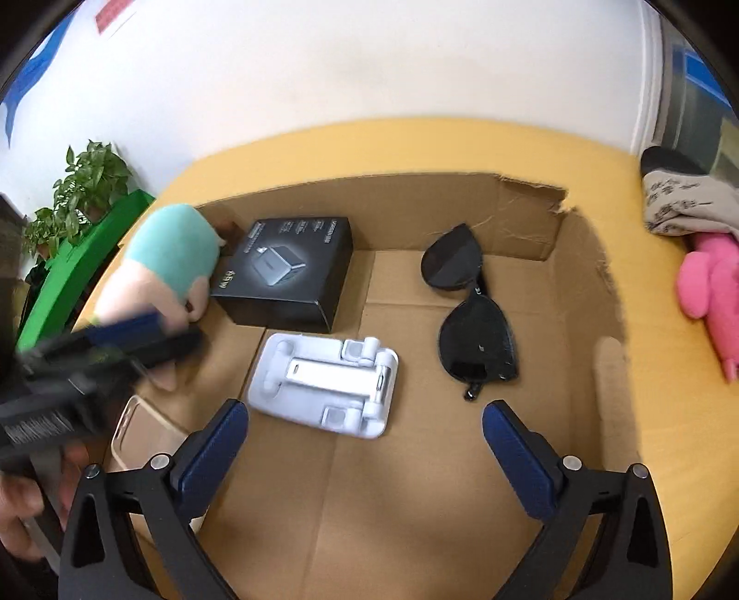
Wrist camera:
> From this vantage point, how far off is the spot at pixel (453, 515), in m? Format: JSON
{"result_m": 0.136}
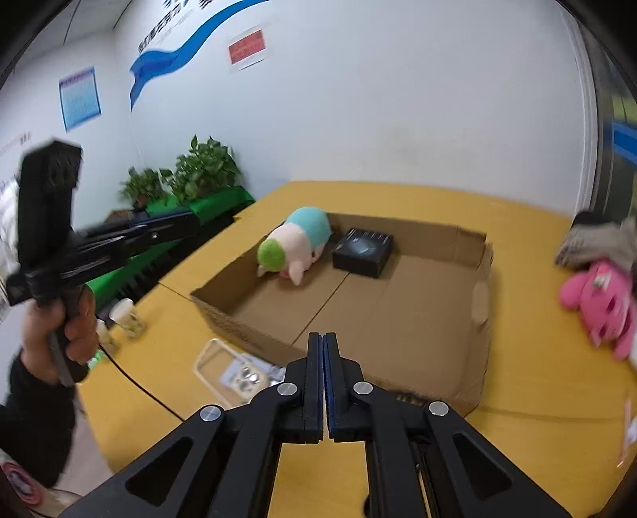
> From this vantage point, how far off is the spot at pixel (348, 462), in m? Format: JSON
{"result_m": 0.221}
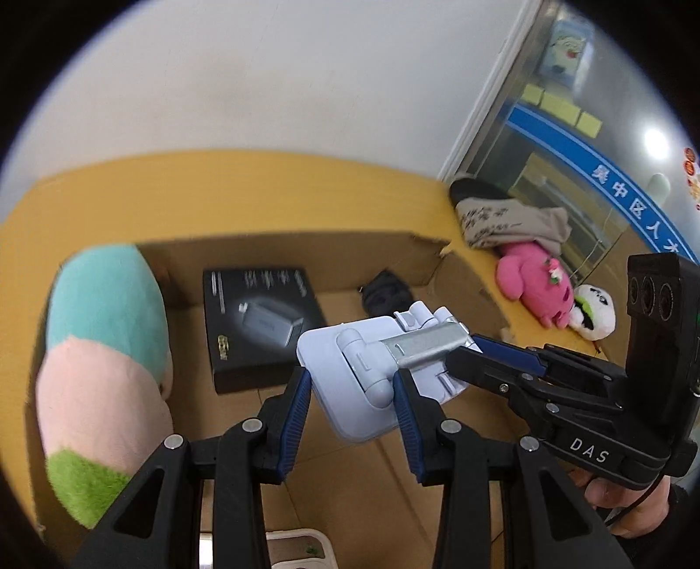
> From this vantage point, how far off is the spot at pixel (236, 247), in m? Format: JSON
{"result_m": 0.217}
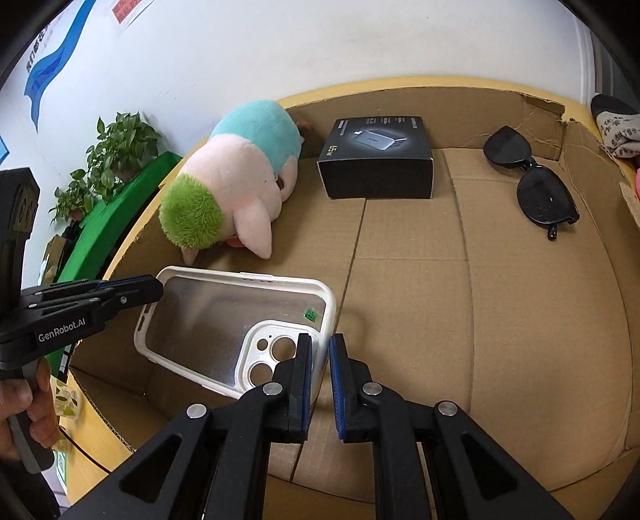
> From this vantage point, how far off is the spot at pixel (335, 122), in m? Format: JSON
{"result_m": 0.237}
